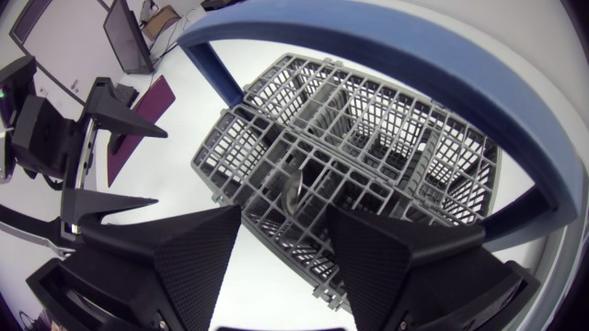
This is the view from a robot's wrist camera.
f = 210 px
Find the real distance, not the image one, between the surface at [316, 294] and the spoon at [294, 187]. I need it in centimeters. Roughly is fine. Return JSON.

{"value_cm": 6}

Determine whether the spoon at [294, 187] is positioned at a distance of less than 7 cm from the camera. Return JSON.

{"value": false}

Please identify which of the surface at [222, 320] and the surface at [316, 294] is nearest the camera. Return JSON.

{"value": "surface at [316, 294]"}

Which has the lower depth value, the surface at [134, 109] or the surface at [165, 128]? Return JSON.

{"value": "surface at [165, 128]"}

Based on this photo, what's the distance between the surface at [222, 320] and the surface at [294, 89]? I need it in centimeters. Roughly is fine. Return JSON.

{"value_cm": 30}

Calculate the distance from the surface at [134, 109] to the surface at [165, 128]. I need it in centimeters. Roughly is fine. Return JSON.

{"value_cm": 30}

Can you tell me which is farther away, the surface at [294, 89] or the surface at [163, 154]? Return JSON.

{"value": "surface at [163, 154]"}

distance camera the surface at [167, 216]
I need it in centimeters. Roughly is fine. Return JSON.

{"value_cm": 32}

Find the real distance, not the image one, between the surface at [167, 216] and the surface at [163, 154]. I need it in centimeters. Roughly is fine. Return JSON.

{"value_cm": 15}

